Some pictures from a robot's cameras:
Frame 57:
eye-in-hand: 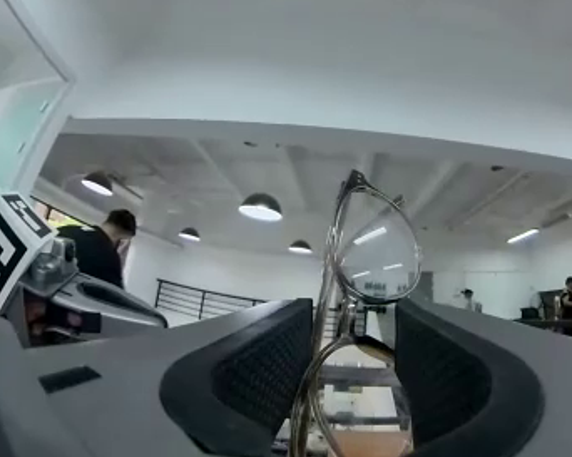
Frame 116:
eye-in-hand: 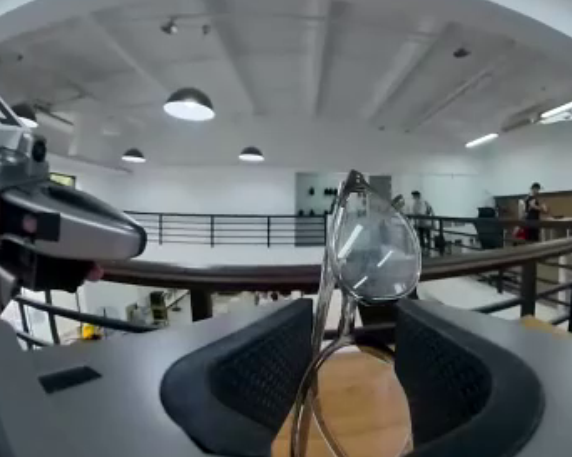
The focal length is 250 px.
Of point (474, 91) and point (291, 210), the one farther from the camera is point (291, 210).
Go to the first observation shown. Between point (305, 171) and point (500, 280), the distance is 6.08 meters.
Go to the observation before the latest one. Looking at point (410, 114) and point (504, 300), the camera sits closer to point (410, 114).
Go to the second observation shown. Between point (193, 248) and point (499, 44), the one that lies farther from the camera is point (193, 248).
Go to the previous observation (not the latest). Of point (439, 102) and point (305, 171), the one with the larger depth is point (305, 171).
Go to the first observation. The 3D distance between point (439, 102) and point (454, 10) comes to 1.21 meters.
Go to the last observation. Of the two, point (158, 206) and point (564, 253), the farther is point (158, 206).
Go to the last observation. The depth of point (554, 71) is 1.94 meters.
